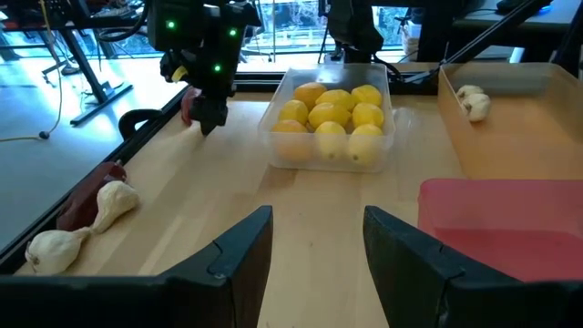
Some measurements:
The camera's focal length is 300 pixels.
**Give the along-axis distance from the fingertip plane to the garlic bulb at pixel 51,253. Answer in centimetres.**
About 16.2 cm.

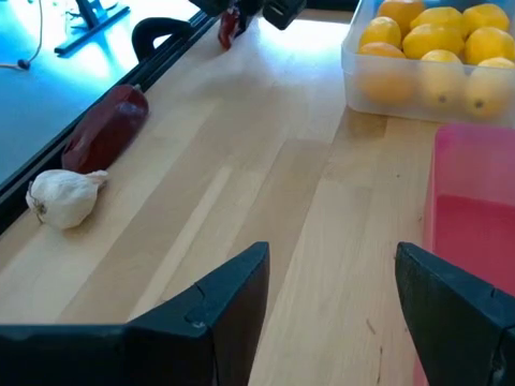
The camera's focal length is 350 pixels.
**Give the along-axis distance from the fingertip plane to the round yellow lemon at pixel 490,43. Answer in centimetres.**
About 31.2 cm.

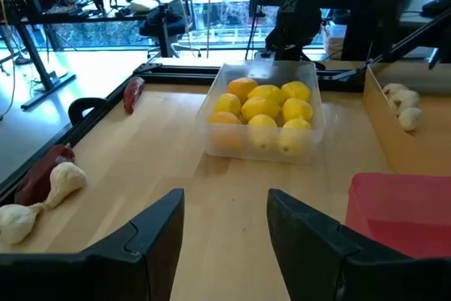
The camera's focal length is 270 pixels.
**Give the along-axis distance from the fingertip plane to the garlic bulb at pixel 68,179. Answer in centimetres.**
About 24.6 cm.

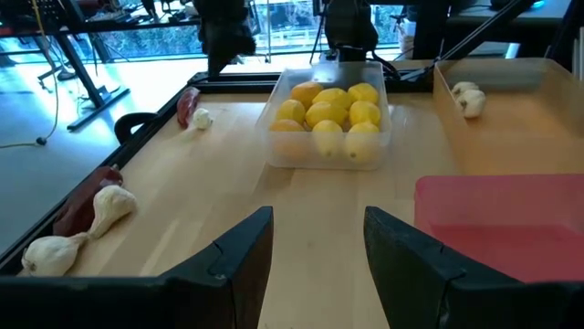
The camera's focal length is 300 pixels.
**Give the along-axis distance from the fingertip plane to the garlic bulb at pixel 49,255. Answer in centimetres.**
About 16.2 cm.

